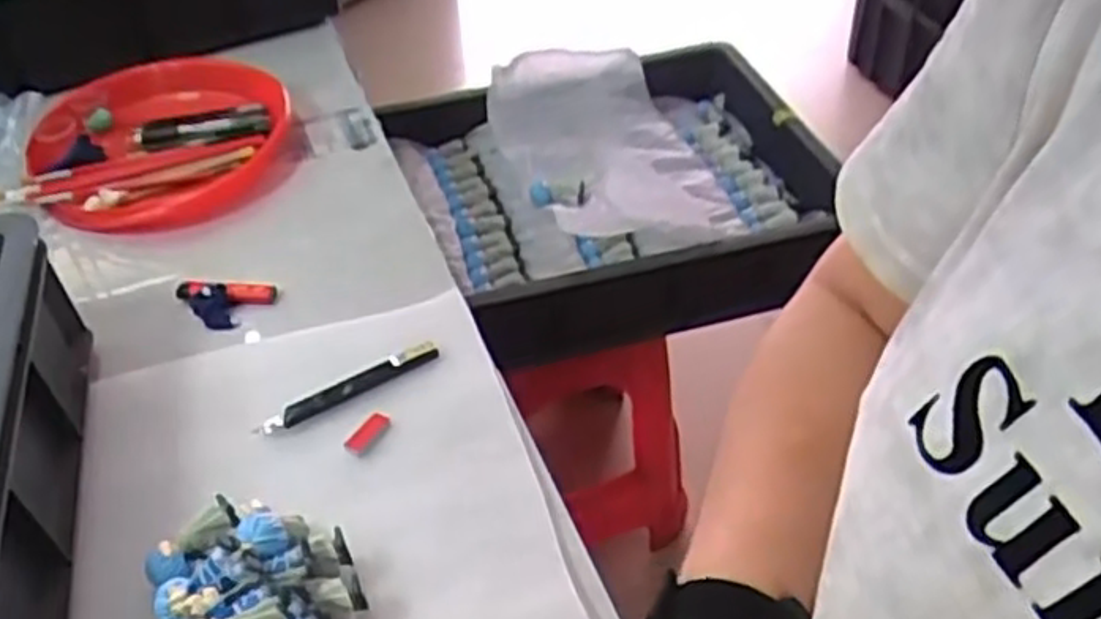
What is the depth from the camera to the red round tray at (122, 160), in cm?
91.3
